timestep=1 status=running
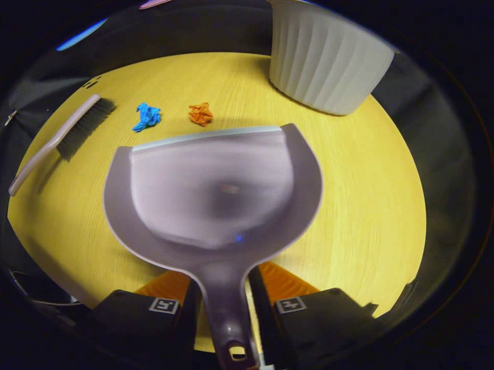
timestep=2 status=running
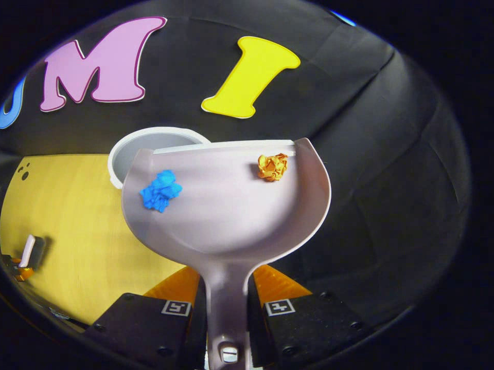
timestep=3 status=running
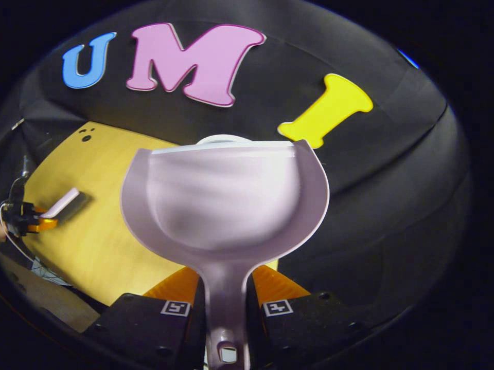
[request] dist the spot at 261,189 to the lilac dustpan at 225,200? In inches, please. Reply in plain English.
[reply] Straight-line distance, the spot at 261,189 to the lilac dustpan at 225,200: 1.7 inches.
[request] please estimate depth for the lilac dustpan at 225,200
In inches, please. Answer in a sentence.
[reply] The camera depth at the lilac dustpan at 225,200 is 7.1 inches.
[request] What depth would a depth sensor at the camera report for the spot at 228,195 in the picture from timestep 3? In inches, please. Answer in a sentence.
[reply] Looking through the camera, the spot at 228,195 in the picture from timestep 3 is about 7.1 inches away.
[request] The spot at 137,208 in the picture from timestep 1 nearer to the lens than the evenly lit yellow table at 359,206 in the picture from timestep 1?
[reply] yep
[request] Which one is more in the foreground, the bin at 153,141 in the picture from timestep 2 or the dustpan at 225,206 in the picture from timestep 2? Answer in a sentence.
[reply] Of the dustpan at 225,206 in the picture from timestep 2 and the bin at 153,141 in the picture from timestep 2, the one nearer the lens is the dustpan.
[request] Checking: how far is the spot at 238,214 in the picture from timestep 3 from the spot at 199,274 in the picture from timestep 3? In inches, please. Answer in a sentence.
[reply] The spot at 238,214 in the picture from timestep 3 and the spot at 199,274 in the picture from timestep 3 are 3.4 inches apart.
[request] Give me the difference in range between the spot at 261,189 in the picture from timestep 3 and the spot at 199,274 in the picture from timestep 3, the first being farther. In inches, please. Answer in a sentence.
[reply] The depth offset of the spot at 261,189 in the picture from timestep 3 relative to the spot at 199,274 in the picture from timestep 3 is 3.3 inches.
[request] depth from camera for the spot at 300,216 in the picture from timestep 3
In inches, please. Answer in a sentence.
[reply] The camera's distance to the spot at 300,216 in the picture from timestep 3 comes out to 6.4 inches.
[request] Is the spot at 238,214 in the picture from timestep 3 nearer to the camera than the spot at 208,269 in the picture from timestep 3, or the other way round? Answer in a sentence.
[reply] Depth-wise, of the spot at 208,269 in the picture from timestep 3 and the spot at 238,214 in the picture from timestep 3, the nearer is the spot at 208,269 in the picture from timestep 3.
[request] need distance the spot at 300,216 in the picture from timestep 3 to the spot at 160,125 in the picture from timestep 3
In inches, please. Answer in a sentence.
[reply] The 3D distance between the spot at 300,216 in the picture from timestep 3 and the spot at 160,125 in the picture from timestep 3 comes to 21.8 inches.
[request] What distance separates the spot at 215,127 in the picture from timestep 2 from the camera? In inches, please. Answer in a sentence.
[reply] The image puts the spot at 215,127 in the picture from timestep 2 at a depth of 16.3 inches.
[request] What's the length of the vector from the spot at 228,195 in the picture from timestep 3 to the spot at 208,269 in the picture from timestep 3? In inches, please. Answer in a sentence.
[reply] The spot at 228,195 in the picture from timestep 3 and the spot at 208,269 in the picture from timestep 3 are 3.7 inches apart.
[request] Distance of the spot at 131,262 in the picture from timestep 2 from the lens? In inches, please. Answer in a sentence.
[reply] The spot at 131,262 in the picture from timestep 2 lies at roughly 11.7 inches from the camera.
